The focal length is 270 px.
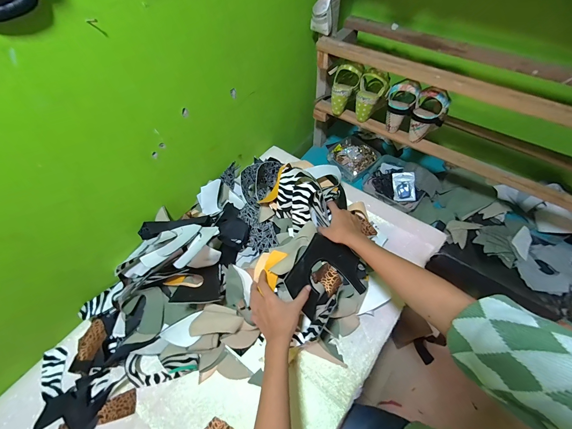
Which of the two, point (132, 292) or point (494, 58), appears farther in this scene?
point (494, 58)

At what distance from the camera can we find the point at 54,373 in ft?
1.96

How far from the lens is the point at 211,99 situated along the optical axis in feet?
2.09

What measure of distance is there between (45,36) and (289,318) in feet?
1.79

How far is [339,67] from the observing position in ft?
2.64

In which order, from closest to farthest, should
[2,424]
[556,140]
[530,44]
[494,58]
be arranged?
[2,424] < [494,58] < [530,44] < [556,140]

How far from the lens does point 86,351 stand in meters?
0.62

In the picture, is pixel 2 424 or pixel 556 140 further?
pixel 556 140

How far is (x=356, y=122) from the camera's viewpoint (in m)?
0.88

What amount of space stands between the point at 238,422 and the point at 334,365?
0.742 feet

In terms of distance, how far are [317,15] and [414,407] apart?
57.82 inches

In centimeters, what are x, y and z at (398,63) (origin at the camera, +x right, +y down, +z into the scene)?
(28.6, -38.3, 68.4)

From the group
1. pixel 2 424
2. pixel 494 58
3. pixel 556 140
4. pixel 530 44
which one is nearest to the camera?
pixel 2 424

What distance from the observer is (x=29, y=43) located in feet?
1.15

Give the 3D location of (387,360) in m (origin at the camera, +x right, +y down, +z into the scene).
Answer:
(0.461, 0.662, 1.224)

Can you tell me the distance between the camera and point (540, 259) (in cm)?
82.2

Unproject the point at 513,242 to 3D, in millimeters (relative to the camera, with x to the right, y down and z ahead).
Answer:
(715, 89, 848)

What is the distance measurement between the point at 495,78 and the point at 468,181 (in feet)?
1.09

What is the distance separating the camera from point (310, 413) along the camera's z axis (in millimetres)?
546

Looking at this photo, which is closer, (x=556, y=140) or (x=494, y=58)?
(x=494, y=58)

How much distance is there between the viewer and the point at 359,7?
936 millimetres

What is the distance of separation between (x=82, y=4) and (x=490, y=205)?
44.46 inches

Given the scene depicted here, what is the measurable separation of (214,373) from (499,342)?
53.6cm
